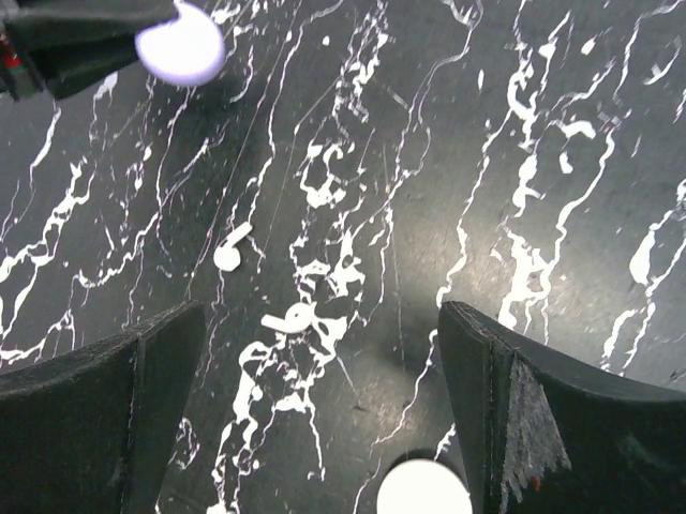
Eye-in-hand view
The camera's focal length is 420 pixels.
Q1. Please compute the straight-line distance between the spot at (293, 55) and the spot at (113, 417).
a: 6.5 in b: 10.0 in
A1. b

Q2. Give me the range from the camera to the spot at (54, 274).
a: 12.1 in b: 5.8 in
A2. a

Q3. How far does the spot at (418, 333) lie from the point of view of this shot?
a: 9.5 in b: 16.6 in c: 28.9 in d: 50.4 in
A3. a

